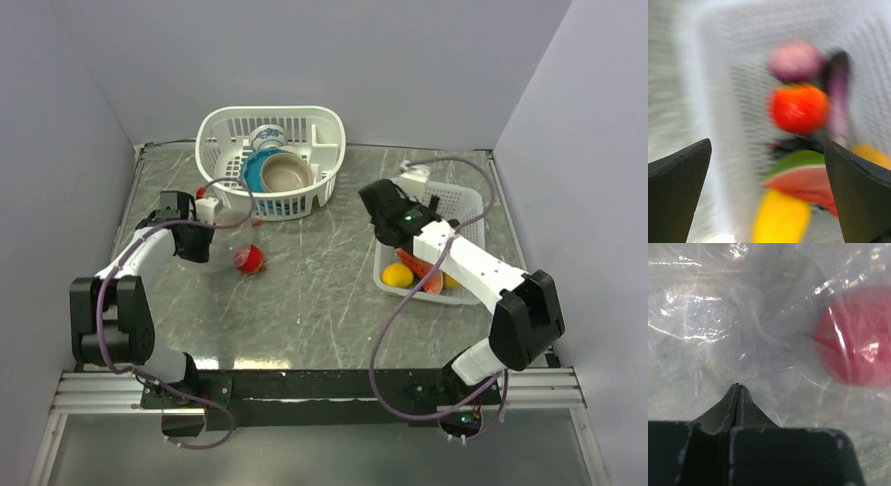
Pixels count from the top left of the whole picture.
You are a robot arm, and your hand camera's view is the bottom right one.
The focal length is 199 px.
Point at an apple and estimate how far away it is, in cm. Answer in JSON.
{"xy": [867, 337], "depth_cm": 14.7}
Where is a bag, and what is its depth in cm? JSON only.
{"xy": [703, 319], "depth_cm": 17.7}
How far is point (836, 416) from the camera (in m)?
0.221
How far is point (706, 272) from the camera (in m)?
0.163
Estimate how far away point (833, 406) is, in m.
0.216
